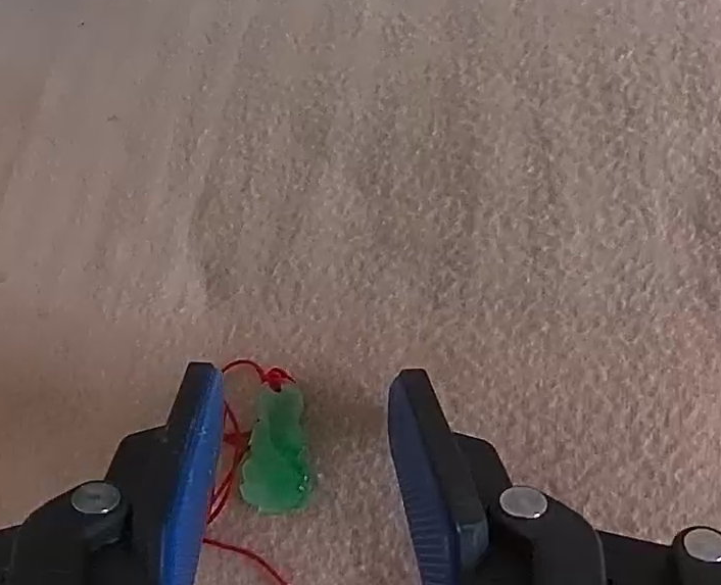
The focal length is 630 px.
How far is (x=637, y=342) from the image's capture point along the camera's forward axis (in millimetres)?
125

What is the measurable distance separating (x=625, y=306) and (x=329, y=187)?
0.265ft

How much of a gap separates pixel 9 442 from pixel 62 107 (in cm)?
12.7

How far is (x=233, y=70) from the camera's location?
0.621 ft

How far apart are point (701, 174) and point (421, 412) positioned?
0.089 metres

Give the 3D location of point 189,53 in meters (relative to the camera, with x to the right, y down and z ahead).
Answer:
(-0.058, -0.082, 0.199)

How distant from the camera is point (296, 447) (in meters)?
0.139

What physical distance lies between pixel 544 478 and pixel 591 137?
0.263ft

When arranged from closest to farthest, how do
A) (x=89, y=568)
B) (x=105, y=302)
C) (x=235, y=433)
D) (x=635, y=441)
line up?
1. (x=89, y=568)
2. (x=635, y=441)
3. (x=235, y=433)
4. (x=105, y=302)

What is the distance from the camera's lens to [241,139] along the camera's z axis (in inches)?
7.00

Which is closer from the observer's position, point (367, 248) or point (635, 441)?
point (635, 441)

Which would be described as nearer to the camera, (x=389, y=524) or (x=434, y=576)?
(x=434, y=576)

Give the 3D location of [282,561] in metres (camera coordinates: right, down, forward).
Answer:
(-0.016, 0.062, 0.134)

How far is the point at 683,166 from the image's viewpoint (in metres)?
0.133

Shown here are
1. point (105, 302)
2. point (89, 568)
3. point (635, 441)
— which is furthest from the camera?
point (105, 302)

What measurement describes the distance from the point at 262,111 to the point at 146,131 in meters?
0.044

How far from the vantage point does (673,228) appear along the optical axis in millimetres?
130

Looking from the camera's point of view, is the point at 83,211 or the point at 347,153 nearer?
the point at 347,153

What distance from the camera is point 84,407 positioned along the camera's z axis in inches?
6.47

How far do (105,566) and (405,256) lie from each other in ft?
0.328

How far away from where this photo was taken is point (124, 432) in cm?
15.7

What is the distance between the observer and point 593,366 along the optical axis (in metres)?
0.127

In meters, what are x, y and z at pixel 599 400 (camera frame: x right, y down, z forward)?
(0.050, 0.023, 0.124)
